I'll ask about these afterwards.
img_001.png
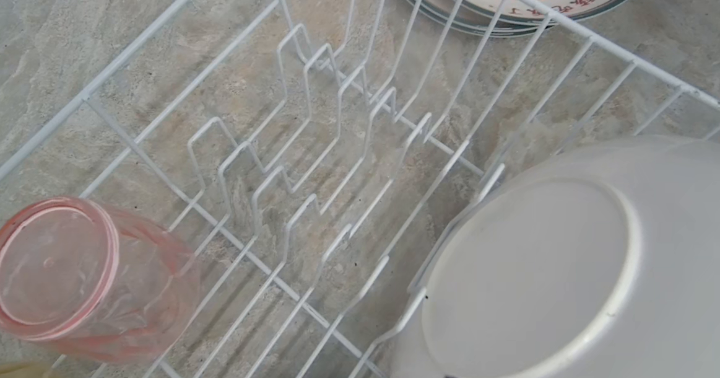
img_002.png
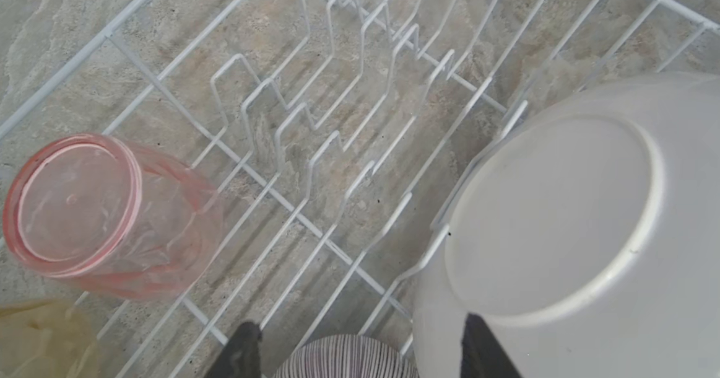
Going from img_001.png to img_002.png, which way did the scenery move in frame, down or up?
up
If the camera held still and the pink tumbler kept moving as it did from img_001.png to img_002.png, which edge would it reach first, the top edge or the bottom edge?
the top edge
